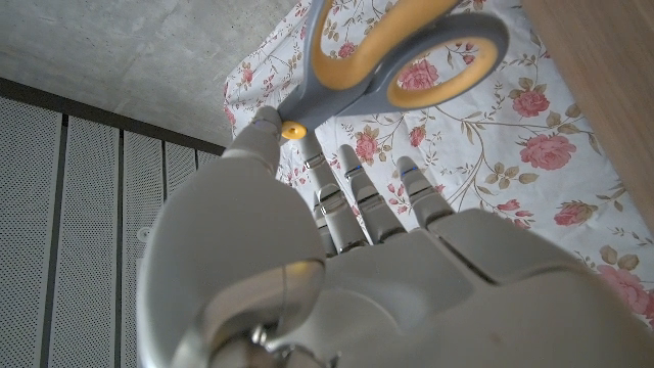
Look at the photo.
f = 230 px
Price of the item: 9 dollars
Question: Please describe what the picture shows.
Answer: A grey robotic hand holds a pair of scissors with grey and yellow-orange handles near a white cloth with a floral print.

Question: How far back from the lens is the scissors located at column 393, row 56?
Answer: 3.7 inches.

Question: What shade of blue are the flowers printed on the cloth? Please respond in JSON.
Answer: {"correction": "The flowers printed on the cloth are not blue.", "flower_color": "pink"}

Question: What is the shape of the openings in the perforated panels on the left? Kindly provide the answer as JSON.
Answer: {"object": "openings in the perforated panels", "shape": "small round dots"}

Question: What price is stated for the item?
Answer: The stated price is 9 dollars.

